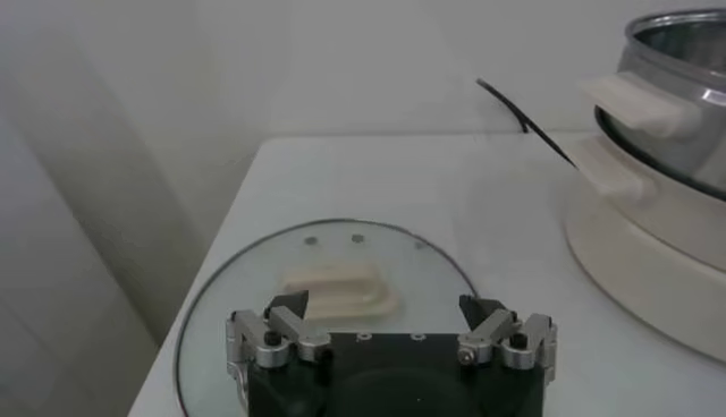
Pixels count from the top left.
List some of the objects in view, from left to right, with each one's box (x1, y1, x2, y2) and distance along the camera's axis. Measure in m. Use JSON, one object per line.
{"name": "glass pot lid", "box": [174, 219, 475, 417], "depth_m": 0.373}
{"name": "black power cord", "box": [476, 78, 575, 167], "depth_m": 0.587}
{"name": "white electric cooking pot", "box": [555, 9, 726, 360], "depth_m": 0.306}
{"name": "stainless steel steamer pot", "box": [583, 9, 726, 198], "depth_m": 0.259}

